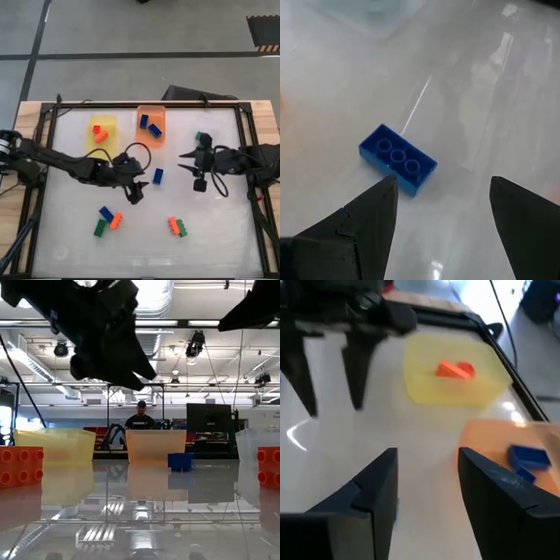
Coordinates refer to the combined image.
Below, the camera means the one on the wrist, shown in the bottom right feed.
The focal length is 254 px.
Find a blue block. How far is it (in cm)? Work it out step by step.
Location: (528, 458)
Edges: (508, 458), (547, 458)
Apparent size = 547 − 508 = 39 px
Physical size ≈ 6.3 cm
Distance from the camera = focal length × physical size ÷ apparent size = 254 × 6.3 ÷ 39 = 41.0 cm
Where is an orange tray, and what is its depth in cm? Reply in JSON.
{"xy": [554, 468], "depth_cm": 40.7}
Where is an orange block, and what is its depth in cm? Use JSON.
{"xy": [456, 370], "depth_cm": 47.9}
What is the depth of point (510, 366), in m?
0.590
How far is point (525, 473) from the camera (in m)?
0.366
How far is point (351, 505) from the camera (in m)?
0.060
